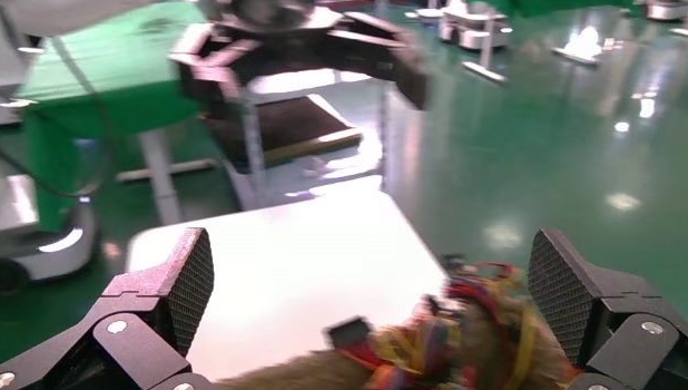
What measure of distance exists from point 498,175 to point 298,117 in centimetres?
102.8

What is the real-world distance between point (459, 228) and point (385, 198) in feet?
3.208

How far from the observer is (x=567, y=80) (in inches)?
132.31

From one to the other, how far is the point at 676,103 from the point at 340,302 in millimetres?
3068

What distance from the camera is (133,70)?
4.593 feet

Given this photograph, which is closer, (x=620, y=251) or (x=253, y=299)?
(x=253, y=299)

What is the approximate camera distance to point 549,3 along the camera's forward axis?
303.2 cm

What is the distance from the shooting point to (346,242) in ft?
3.241

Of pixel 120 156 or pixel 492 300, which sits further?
pixel 120 156

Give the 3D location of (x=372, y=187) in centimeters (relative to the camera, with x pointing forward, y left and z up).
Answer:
(162.6, -9.4, 2.3)

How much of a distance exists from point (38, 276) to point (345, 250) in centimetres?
146.5

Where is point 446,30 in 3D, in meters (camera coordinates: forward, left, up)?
(4.053, -0.847, 1.349)

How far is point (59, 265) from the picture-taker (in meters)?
1.833

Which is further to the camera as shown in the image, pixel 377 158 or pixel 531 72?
pixel 531 72

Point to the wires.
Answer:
(442, 363)

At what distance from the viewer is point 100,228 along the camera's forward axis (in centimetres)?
221.4

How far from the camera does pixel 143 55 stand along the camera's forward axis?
1.520 meters

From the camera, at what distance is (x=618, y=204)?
6.992ft
